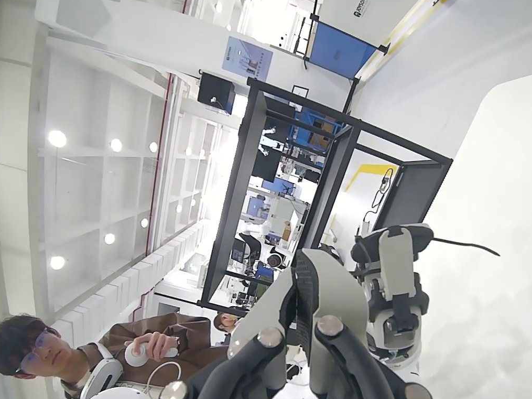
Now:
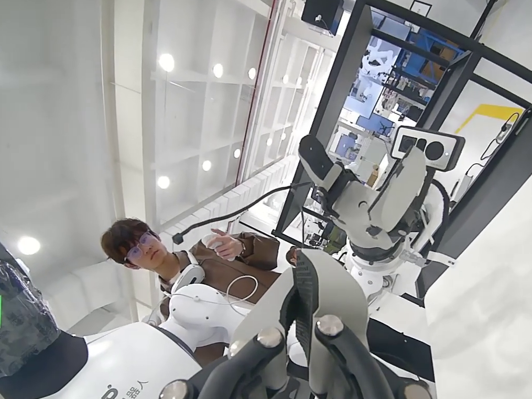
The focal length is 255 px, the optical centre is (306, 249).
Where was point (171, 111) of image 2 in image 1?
[60, 190]
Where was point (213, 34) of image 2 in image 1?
[108, 112]
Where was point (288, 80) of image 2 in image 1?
[191, 152]
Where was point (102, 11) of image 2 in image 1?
out of view
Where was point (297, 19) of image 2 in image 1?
[193, 100]
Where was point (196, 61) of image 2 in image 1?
[91, 137]
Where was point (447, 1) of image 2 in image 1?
[320, 85]
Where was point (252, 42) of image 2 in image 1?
[152, 119]
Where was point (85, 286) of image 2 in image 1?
out of view
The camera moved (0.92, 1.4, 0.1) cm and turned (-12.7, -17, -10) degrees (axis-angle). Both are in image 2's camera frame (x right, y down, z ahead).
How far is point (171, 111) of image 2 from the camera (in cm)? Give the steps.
Match in image 1: (60, 190)
Lens distortion: too large to triangulate
Depth by eye ≈ 325.3 cm
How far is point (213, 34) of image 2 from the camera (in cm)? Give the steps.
Match in image 1: (108, 112)
Lens distortion: too large to triangulate
Depth by eye ≈ 324.1 cm
